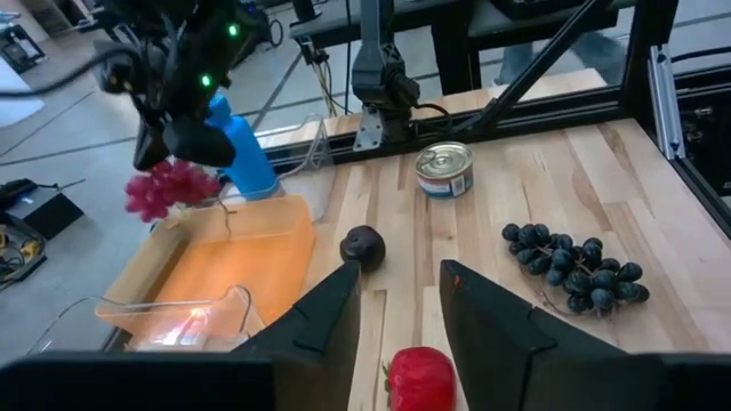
1. Shifting my gaze from the bottle at (252,176) to the red fruit at (423,381) in this shot, do my eyes move left or right?
[A] left
[B] right
[B]
2. If you sort the bottle at (252,176) and the red fruit at (423,381) by negative x ascending, which is at index 0, the red fruit at (423,381) or the bottle at (252,176)?
[A] the bottle
[B] the red fruit
[B]
